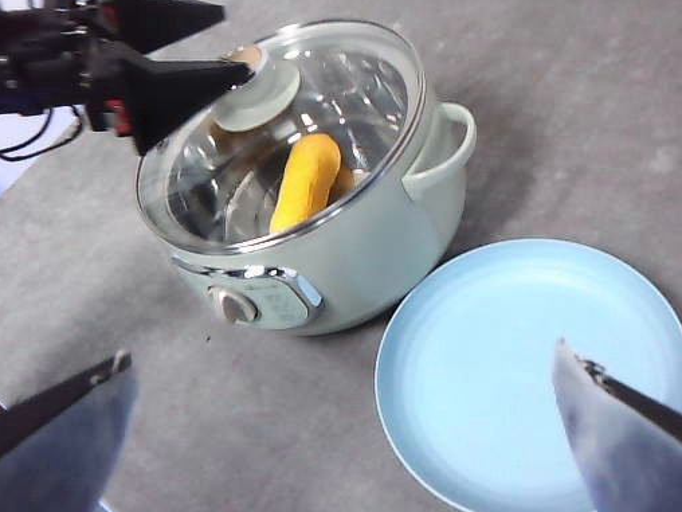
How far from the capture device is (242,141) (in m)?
0.543

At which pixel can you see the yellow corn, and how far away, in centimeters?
[302, 179], 49.2 centimeters

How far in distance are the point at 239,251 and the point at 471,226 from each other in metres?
0.208

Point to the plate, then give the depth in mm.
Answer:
(534, 376), 408 mm

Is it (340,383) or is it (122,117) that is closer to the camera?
(122,117)

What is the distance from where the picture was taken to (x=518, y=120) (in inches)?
21.83

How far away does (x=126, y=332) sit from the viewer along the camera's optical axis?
591mm

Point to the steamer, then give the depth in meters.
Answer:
(353, 269), 0.420 meters

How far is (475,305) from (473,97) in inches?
9.50

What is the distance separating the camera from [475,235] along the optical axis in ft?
1.642

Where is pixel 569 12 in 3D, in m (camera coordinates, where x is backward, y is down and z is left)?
(-0.612, -0.247, -0.232)

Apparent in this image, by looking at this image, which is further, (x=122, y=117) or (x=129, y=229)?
(x=129, y=229)

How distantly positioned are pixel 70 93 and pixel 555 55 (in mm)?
438

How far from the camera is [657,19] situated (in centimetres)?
55.9

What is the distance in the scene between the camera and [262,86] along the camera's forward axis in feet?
1.368

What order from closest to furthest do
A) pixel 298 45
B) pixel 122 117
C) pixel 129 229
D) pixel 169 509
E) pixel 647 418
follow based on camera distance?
pixel 647 418, pixel 122 117, pixel 169 509, pixel 298 45, pixel 129 229

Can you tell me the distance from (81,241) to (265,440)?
0.374 meters

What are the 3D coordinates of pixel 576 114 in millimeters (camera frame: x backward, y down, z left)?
(-533, -125, -208)

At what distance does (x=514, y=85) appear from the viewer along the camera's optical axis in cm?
58.3

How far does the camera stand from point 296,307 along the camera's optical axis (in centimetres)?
42.7
